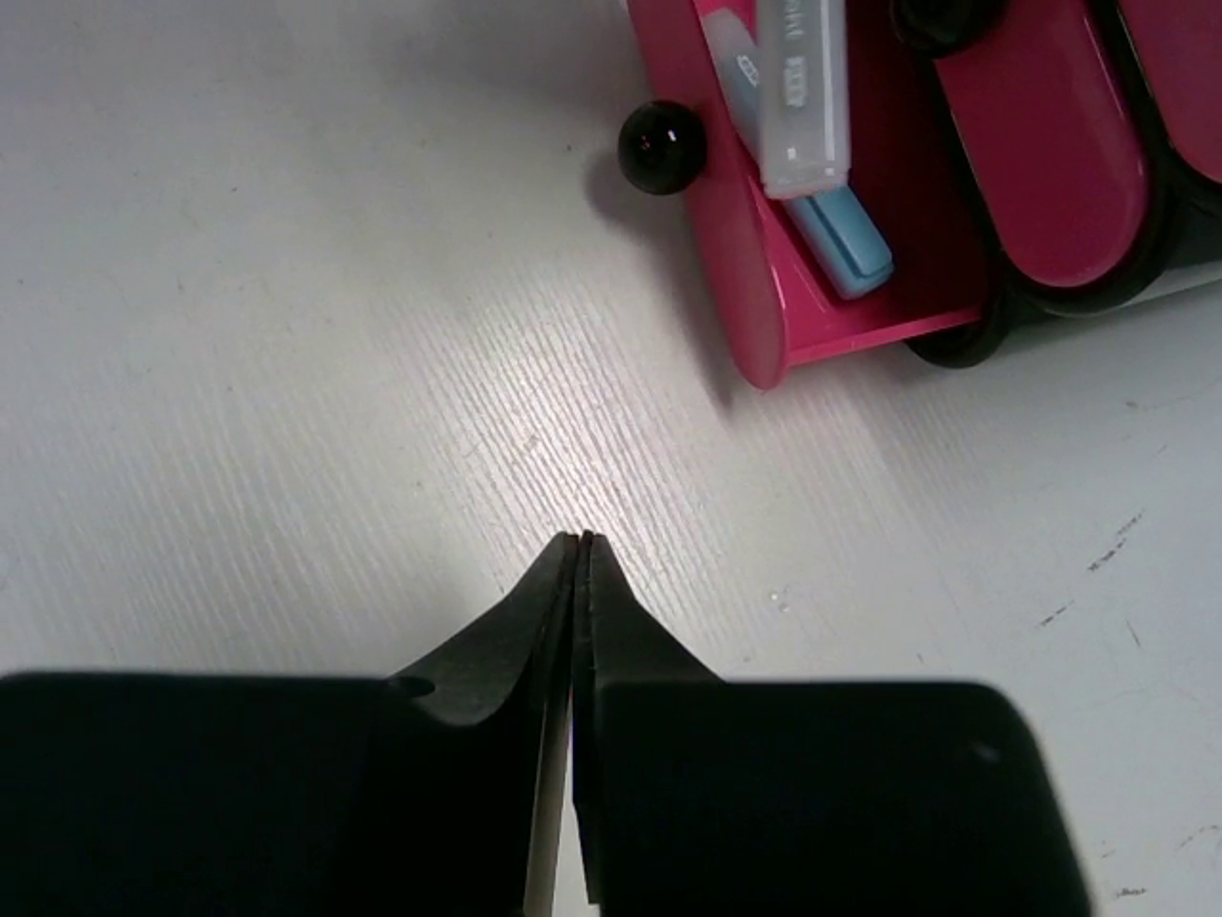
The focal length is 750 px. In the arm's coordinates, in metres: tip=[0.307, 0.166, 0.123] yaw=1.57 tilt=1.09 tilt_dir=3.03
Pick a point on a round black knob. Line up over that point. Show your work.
Round black knob: at (663, 148)
Going straight down, the gripper lands at: (523, 578)
Error right in the picture: about 0.037 m
Error up in the picture: about 0.140 m
Picture right, in the arm's axes = (cos(yaw), sin(yaw)) = (cos(1.57), sin(1.57)) = (0.001, 1.000)
Picture up, in the arm's axes = (-sin(yaw), cos(yaw)) = (-1.000, 0.001)
Move = error right * picture right + error up * picture up = 0.037 * (0.001, 1.000) + 0.140 * (-1.000, 0.001) = (-0.140, 0.037) m
Target = tip + move = (0.307, 0.166) + (-0.140, 0.037) = (0.167, 0.203) m
Distance to move = sqrt((-0.140)^2 + 0.037^2) = 0.145 m
Lined up before the move (within 0.02 m)? 0.145 >= 0.02, so no
